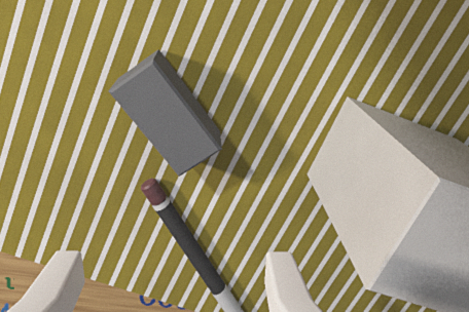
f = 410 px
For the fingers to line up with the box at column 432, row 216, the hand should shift three inches right.
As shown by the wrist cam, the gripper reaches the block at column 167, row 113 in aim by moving up.
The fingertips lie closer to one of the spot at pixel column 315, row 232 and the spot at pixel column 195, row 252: the spot at pixel column 195, row 252.
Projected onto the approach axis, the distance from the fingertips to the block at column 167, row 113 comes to three inches.
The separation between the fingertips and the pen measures four inches.
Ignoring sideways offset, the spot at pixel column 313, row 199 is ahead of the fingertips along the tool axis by four inches.
